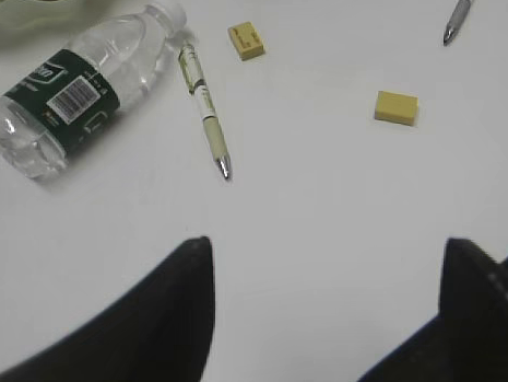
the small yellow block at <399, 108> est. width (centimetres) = 2.2
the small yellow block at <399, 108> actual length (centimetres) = 3.2
